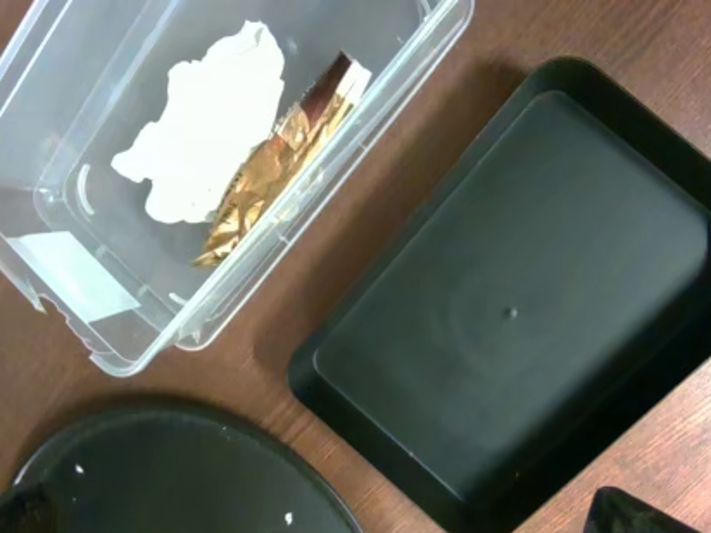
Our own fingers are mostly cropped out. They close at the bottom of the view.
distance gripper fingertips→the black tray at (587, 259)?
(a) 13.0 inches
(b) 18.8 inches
a
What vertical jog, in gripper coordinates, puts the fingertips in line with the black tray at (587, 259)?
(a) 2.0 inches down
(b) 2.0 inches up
a
